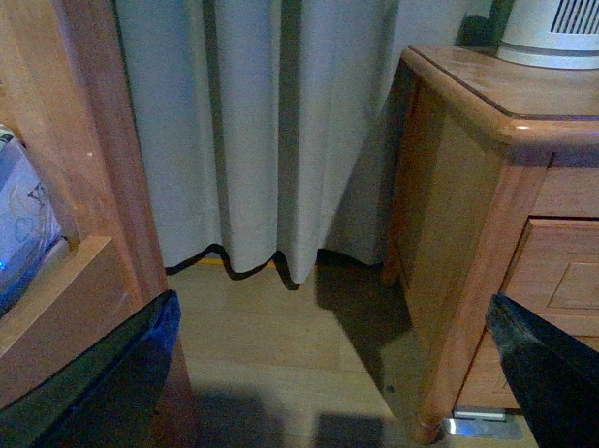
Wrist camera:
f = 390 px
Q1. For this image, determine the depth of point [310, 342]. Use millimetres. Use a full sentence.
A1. Point [310, 342] is at a depth of 744 millimetres.

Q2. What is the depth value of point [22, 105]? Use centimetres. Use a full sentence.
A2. Looking through the camera, point [22, 105] is about 27.1 centimetres away.

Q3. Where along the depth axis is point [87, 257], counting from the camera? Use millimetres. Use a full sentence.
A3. Point [87, 257] has a depth from the camera of 306 millimetres.

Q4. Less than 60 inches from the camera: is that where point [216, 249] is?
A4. yes

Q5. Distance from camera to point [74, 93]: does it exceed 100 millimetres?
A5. yes

